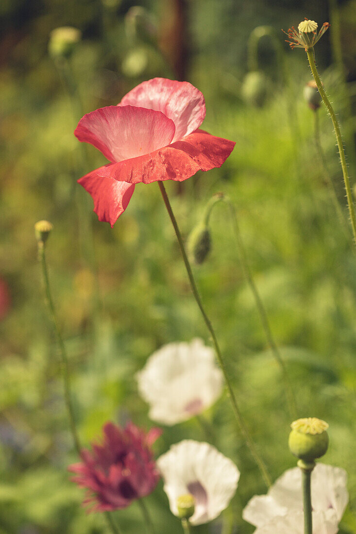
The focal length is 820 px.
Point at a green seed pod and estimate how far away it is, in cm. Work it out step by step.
Pixel: (308, 439)
Edges: (304, 461), (313, 417)
Size in pixels = sqrt((313 - 304)^2 + (461 - 417)^2) = 45 px
Physical size: about 2.3 cm
Depth = focal length * physical size / size in pixels = 820 * 2.3 / 45 = 41.9 cm
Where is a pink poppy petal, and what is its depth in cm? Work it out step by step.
Pixel: (173, 160)
Edges: (100, 175), (234, 144)
Size in pixels = sqrt((234 - 100)^2 + (175 - 144)^2) = 138 px
Physical size: about 7.4 cm
Depth = focal length * physical size / size in pixels = 820 * 7.4 / 138 = 44.0 cm
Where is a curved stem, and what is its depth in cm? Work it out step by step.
Pixel: (215, 343)
Edges: (160, 181), (266, 485)
Size in pixels = sqrt((266 - 160)^2 + (485 - 181)^2) = 322 px
Physical size: about 19.0 cm
Depth = focal length * physical size / size in pixels = 820 * 19.0 / 322 = 48.4 cm
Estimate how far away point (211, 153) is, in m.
0.447
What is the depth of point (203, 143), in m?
0.452
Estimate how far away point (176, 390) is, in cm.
69.6
